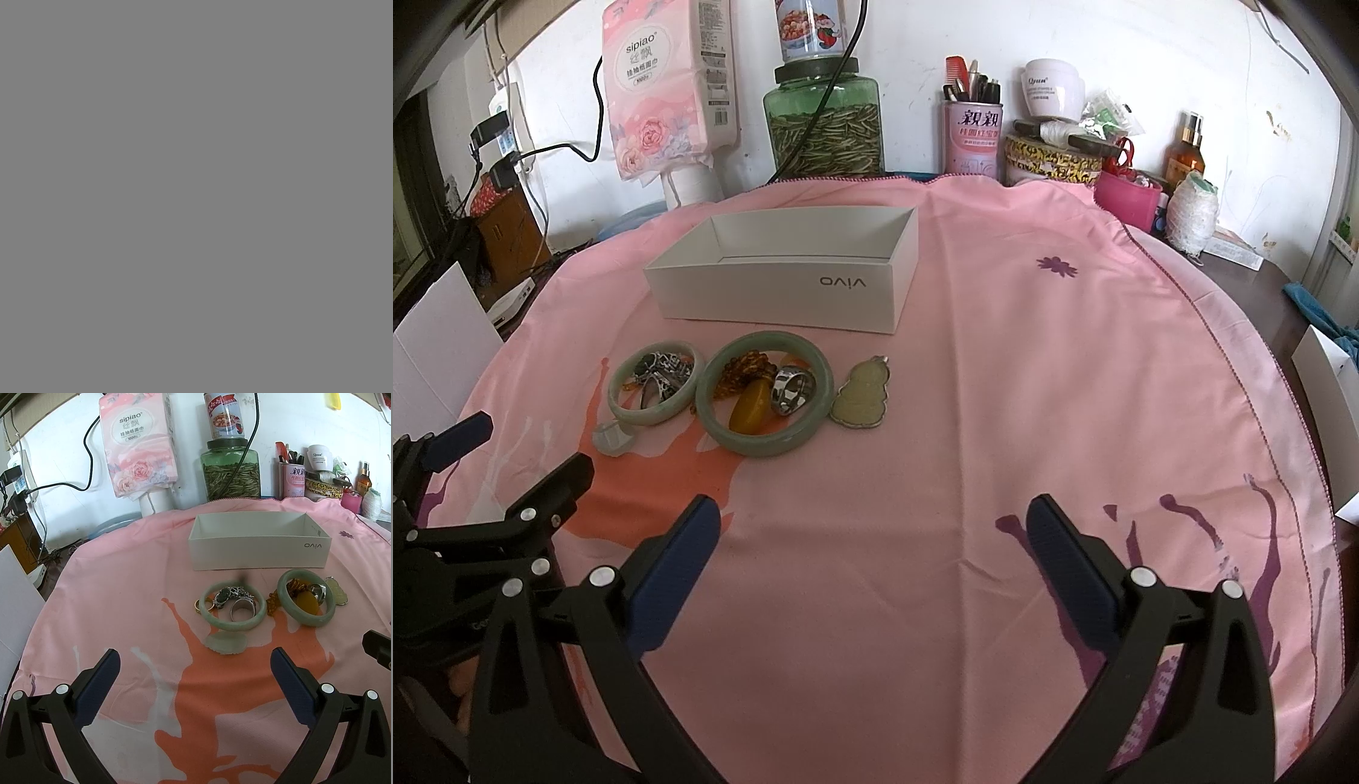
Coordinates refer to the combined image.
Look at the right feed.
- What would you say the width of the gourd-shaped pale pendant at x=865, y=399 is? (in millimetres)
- 25 mm
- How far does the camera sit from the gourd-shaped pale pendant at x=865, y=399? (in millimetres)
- 187 mm
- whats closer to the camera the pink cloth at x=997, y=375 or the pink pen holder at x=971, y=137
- the pink cloth
